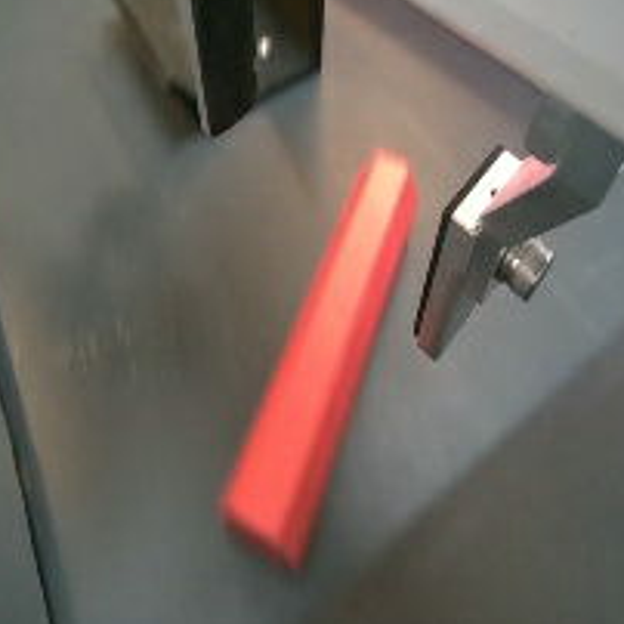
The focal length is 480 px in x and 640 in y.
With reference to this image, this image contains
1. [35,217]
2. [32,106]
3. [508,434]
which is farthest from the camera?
[32,106]

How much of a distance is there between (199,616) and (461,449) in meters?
0.118

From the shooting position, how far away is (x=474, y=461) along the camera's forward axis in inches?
8.21

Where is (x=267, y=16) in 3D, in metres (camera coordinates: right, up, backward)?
(-0.031, 0.156, -0.333)

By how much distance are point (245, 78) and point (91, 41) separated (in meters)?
0.227

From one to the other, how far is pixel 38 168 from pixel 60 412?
0.414ft

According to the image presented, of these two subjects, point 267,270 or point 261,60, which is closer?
point 267,270

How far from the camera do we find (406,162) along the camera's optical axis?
0.286m

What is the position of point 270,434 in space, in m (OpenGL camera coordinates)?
(-0.016, -0.034, -0.181)

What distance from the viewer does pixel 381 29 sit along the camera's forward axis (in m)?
0.343

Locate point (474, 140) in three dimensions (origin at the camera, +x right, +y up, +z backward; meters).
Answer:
(0.099, 0.079, -0.295)

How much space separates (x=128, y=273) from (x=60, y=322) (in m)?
0.037

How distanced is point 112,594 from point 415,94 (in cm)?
26.9

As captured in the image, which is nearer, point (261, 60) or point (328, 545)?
point (328, 545)

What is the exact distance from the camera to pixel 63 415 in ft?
0.699

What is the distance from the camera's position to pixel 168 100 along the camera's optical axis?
30.5 centimetres

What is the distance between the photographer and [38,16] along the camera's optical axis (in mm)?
342

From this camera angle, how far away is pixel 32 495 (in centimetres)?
19.7

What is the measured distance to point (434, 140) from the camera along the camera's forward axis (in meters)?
0.294

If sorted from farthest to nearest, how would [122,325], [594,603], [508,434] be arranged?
1. [122,325]
2. [508,434]
3. [594,603]

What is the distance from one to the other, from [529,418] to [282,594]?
0.116 m

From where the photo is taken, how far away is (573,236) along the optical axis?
0.865 feet

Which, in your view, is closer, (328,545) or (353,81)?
(328,545)
